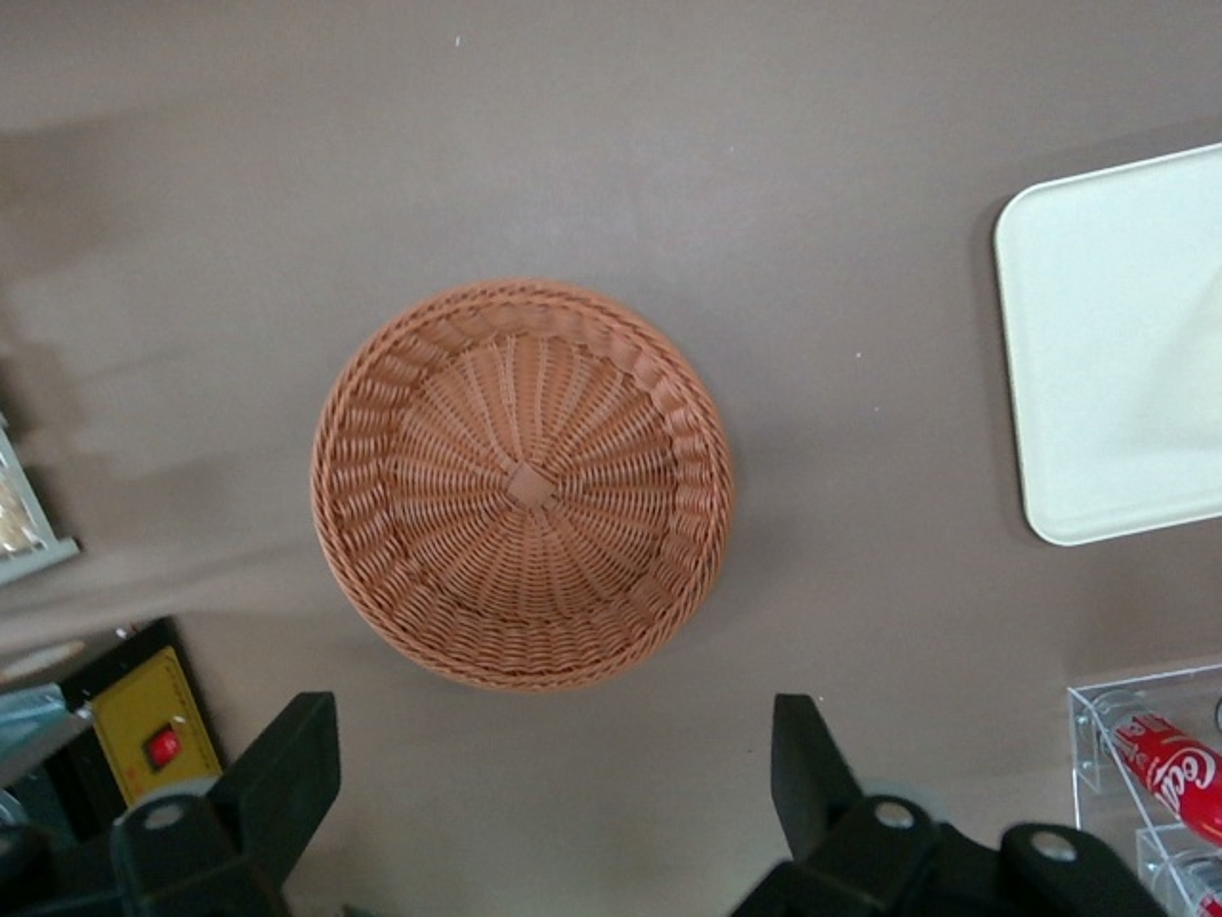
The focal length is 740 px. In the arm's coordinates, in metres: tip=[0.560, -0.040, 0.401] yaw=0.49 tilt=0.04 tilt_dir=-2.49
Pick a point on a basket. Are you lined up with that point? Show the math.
Basket: pixel (520, 484)
Spot straight below the gripper: (615, 449)
Error right in the image ≈ -0.072 m
Error up in the image ≈ -0.026 m
Image right, in the arm's axes = (cos(yaw), sin(yaw)) = (cos(0.49), sin(0.49)) = (0.882, 0.471)
Image up, in the arm's axes = (-sin(yaw), cos(yaw)) = (-0.471, 0.882)
Move = error right × image right + error up × image up = -0.072 × (0.882, 0.471) + (-0.026) × (-0.471, 0.882) = (-0.051, -0.057) m
Target = tip + move = (0.560, -0.040) + (-0.051, -0.057) = (0.509, -0.097) m
Length of the move = √((-0.051)² + (-0.057)²) = 0.076 m
Lined up (within 0.02 m)? 0.076 ≥ 0.02, so no
